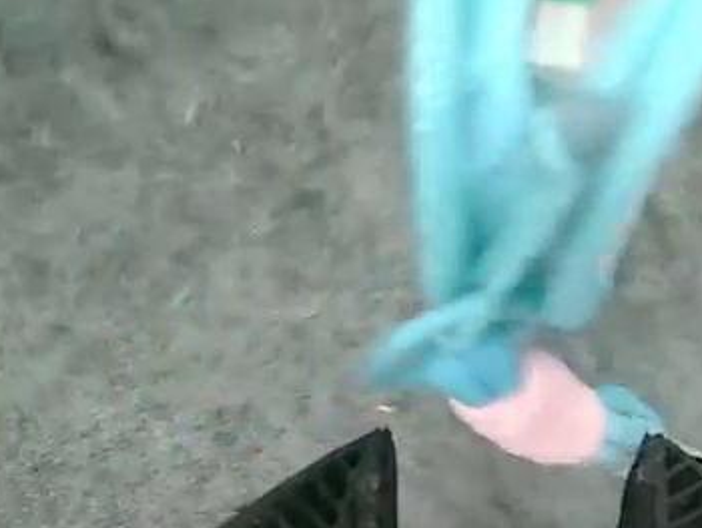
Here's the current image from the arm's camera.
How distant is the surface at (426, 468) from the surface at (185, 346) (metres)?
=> 0.057
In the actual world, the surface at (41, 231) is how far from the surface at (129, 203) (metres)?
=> 0.017
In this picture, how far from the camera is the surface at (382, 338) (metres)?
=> 0.194
